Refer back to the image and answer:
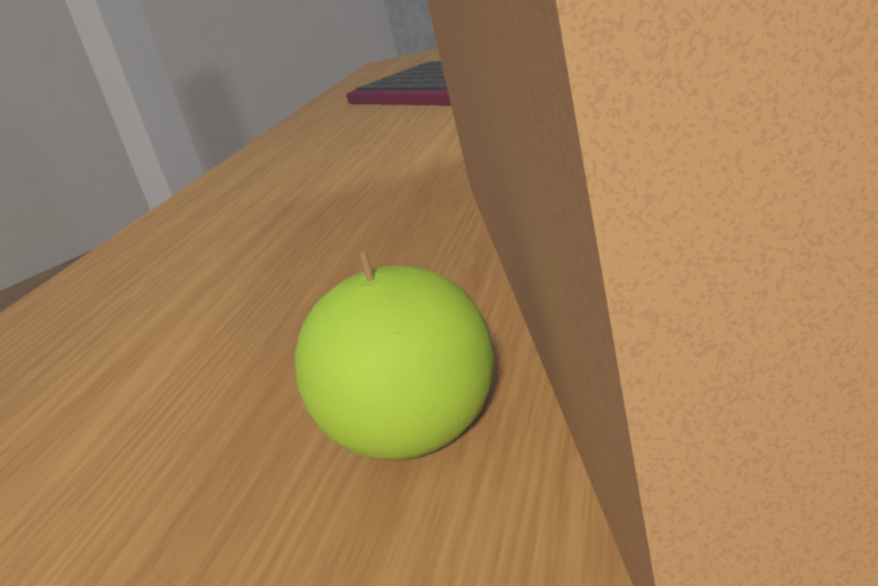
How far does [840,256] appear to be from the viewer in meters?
0.14

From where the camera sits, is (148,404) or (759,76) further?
(148,404)

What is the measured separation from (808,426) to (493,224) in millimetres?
256

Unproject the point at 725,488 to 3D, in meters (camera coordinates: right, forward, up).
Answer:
(0.057, 0.161, -0.039)

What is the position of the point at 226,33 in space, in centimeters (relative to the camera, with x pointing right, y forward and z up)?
(-97.0, 368.0, 118.3)

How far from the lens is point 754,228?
0.456ft

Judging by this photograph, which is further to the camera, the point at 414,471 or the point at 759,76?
the point at 414,471

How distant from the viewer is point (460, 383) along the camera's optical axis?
255 mm

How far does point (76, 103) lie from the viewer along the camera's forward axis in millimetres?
3260

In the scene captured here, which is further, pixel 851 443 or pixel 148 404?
pixel 148 404

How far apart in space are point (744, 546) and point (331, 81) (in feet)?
13.65

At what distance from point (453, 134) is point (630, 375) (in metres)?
0.57

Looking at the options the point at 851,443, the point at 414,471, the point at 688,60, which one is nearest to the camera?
the point at 688,60

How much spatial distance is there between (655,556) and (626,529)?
27mm

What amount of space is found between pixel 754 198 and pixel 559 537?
12.7cm

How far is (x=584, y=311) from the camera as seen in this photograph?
171mm

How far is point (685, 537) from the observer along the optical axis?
165mm

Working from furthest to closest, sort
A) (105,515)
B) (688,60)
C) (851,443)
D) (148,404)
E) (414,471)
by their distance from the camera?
(148,404), (105,515), (414,471), (851,443), (688,60)

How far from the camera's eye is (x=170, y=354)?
41.3 centimetres

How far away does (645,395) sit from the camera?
0.494 feet

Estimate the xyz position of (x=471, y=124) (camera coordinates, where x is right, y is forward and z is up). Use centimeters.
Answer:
(1.5, 37.7, 7.9)

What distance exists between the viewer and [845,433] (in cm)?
15.8

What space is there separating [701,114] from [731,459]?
6.9 cm
